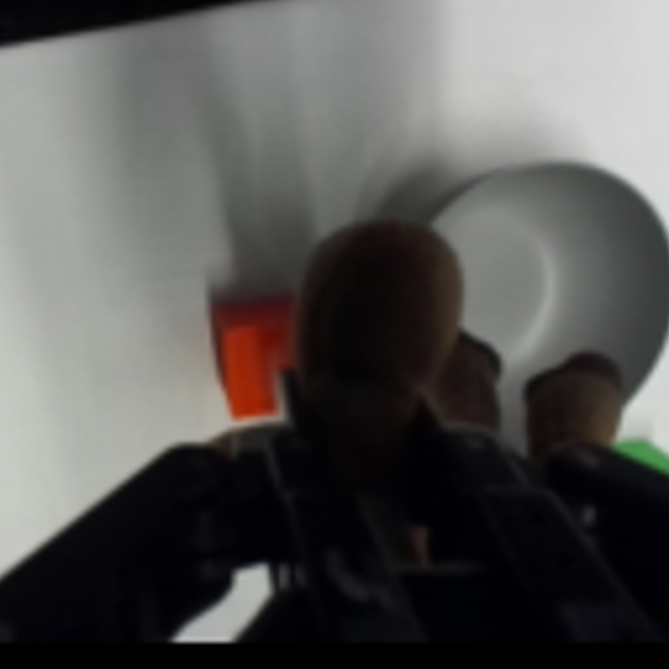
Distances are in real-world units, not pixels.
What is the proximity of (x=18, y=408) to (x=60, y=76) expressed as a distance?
0.200 meters

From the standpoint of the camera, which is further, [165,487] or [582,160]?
[582,160]

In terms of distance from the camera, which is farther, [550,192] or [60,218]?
[550,192]

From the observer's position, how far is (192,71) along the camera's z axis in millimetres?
349

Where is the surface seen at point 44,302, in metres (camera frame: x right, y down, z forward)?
(-0.173, -0.019, 0.362)

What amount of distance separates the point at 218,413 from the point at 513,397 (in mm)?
196

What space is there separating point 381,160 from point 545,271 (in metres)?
0.133

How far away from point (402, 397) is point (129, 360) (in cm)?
28.6

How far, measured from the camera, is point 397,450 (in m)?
0.135

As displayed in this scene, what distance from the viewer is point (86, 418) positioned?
1.276 feet

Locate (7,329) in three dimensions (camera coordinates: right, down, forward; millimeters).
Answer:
(-196, -3, 360)

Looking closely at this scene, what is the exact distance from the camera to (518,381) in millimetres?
447

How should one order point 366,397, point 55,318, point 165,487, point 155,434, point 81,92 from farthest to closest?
point 155,434 → point 55,318 → point 81,92 → point 366,397 → point 165,487

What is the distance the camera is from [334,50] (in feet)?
1.207

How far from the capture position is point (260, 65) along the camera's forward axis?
35.9 cm

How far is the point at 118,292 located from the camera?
1.221 ft

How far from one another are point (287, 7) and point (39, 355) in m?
0.251

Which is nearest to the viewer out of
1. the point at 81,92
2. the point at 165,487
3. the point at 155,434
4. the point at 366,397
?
the point at 165,487

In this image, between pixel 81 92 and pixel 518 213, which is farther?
pixel 518 213

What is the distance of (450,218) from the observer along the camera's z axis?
0.409 m

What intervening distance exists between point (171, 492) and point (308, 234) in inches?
11.99

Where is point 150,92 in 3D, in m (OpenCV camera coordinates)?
(-0.104, -0.137, 0.346)

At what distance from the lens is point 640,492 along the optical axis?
11.6 centimetres
